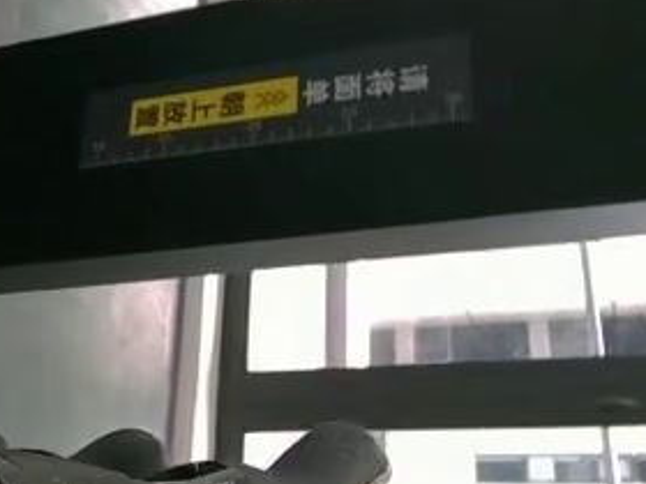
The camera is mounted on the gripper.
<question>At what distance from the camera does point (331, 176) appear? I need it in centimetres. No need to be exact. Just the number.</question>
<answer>48</answer>
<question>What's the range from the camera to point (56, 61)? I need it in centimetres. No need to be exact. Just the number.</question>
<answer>55</answer>
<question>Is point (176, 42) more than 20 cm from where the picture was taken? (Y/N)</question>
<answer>Y</answer>
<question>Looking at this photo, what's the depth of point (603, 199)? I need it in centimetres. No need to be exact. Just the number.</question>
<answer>44</answer>
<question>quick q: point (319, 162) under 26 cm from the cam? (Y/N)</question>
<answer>N</answer>
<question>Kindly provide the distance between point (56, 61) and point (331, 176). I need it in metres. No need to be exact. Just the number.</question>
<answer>0.19</answer>
